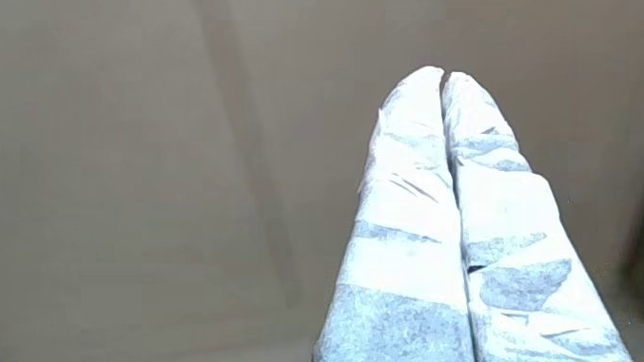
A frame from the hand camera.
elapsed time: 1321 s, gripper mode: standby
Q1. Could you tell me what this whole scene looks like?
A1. Two gripper fingers covered in wrinkled white and greyish-blue wrapping sit close together on the right. Behind them is a blurry, mostly plain brownish-beige surface with a faint darker band on the left.

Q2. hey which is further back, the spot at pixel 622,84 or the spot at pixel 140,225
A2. spot at pixel 140,225

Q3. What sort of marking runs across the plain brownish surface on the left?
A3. A faint, darker slanted stripe

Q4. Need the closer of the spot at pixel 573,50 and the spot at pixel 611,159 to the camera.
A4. spot at pixel 573,50

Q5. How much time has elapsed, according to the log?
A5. 1321 s

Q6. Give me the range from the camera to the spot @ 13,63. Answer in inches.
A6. 25.9

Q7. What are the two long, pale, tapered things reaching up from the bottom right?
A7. They look like the gripper's two fingers, wrapped in tape.

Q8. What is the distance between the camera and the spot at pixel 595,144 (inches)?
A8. 31.9

